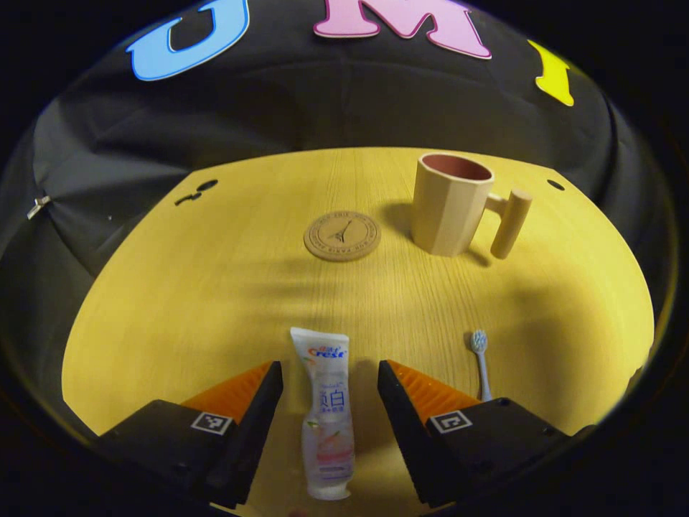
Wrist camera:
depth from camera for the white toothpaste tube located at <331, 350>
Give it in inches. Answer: 6.5 in
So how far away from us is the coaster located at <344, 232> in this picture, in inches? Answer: 10.7 in
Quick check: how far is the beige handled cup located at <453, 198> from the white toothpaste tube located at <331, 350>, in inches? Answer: 7.1 in
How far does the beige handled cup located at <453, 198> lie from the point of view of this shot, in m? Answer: 0.178 m
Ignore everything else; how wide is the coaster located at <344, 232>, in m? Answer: 0.089 m
